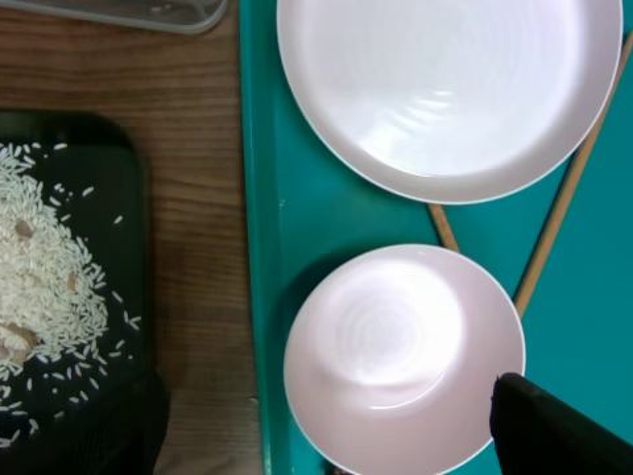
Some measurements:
Operator: How far does the camera sit from point x=591, y=44 in millimetres?
Robot: 234
Operator: Quick check: how far is point x=533, y=77 from point x=372, y=77 in millimetres?
Robot: 95
Operator: How far into the scene is point x=326, y=152, counting from the camera in millimetres?
Robot: 241
